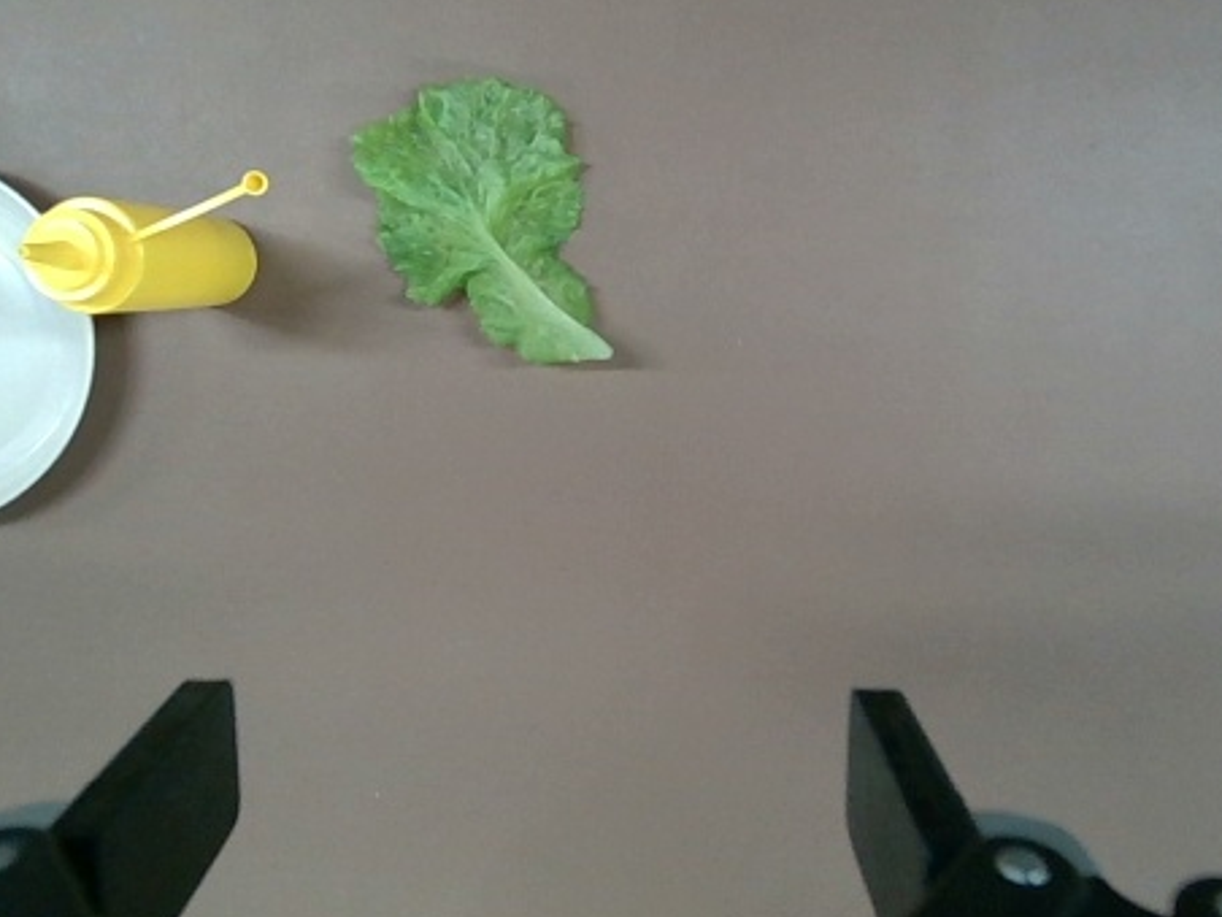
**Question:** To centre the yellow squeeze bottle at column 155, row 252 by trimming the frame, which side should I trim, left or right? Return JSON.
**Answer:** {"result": "right"}

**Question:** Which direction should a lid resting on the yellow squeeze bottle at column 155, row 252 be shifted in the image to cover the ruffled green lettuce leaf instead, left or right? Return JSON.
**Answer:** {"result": "right"}

